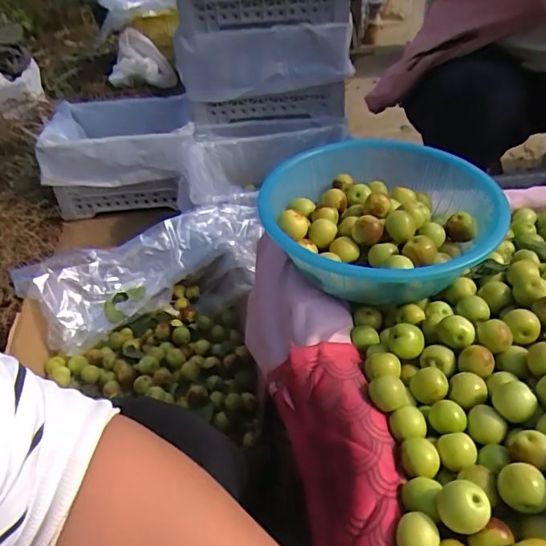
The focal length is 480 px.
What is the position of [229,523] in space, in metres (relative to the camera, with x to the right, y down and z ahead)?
(-0.025, 0.140, 0.270)

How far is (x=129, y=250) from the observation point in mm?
1003

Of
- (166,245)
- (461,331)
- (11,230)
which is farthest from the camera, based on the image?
(11,230)

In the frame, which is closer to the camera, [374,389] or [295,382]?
[374,389]

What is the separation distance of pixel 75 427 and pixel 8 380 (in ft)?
0.156

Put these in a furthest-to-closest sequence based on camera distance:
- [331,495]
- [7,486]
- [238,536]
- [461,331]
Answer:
1. [461,331]
2. [331,495]
3. [238,536]
4. [7,486]

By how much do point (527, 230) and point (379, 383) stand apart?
1.225 ft

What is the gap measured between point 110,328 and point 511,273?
27.64 inches

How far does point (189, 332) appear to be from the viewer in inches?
37.57

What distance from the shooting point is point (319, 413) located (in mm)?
452

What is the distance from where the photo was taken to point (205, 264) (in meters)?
0.964

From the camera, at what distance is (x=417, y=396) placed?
0.453 meters

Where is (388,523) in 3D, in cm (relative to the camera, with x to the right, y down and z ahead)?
(8.8, 19.0, 36.7)

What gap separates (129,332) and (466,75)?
846 millimetres

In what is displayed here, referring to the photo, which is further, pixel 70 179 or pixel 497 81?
pixel 70 179

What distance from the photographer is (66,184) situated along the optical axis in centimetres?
152.9

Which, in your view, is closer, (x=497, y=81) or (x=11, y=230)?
(x=497, y=81)

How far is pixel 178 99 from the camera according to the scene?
1.612 m

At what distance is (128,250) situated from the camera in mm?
1004

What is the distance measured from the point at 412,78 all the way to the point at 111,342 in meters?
0.822

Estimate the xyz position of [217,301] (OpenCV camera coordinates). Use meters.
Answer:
(-0.116, 0.059, 1.007)

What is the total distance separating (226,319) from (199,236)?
184 mm

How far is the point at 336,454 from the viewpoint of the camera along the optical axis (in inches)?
16.72
